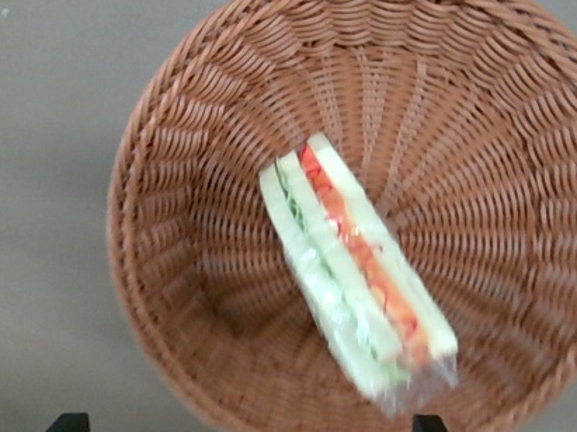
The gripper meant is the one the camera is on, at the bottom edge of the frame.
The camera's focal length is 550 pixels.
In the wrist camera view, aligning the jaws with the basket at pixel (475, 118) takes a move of 4.8 inches right and 4.0 inches up.
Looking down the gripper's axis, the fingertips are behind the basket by 7.2 inches.
